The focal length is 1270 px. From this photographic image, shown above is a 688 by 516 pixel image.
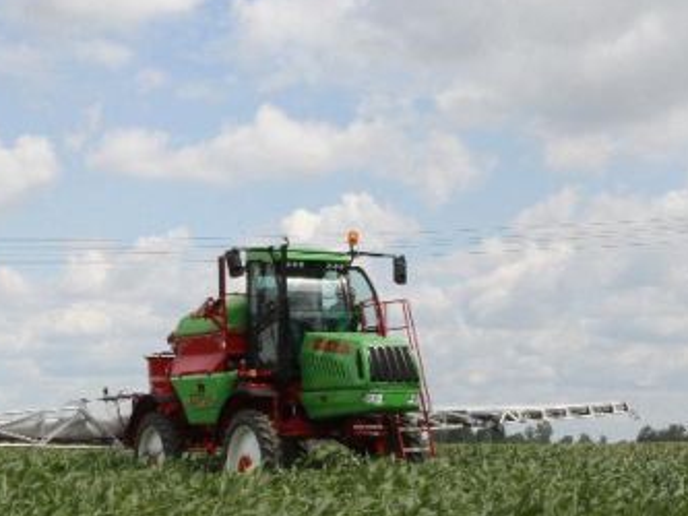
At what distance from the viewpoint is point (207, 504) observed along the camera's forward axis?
8.51m

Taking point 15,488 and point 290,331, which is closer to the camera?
point 15,488

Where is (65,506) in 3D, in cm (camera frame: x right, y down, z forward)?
(-179, 161, 803)

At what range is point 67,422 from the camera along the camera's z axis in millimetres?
34081

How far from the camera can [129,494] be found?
10181mm

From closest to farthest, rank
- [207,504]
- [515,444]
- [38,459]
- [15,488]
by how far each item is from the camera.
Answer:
[207,504] < [15,488] < [38,459] < [515,444]

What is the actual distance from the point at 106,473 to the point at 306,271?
4.69 m

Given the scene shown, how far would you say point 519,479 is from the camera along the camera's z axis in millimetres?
12924

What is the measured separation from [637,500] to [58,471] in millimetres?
7902

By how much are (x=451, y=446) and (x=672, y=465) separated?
676 centimetres

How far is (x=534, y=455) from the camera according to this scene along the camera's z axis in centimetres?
1948

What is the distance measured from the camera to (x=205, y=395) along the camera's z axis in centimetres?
1729

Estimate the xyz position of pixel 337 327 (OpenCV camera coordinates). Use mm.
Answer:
(-94, 908, 16618)

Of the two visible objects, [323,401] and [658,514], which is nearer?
[658,514]

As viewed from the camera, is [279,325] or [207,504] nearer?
[207,504]

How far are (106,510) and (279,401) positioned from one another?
7.97m

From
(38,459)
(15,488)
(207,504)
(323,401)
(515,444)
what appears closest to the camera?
(207,504)

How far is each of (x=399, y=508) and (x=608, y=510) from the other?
176 centimetres

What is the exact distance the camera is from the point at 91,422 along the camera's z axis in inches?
1340

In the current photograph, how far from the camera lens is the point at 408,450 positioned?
1616 centimetres

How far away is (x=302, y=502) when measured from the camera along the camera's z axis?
924 cm

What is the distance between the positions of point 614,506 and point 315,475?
3962 millimetres

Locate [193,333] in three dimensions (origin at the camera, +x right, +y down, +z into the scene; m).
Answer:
(-2.19, 1.10, 18.33)
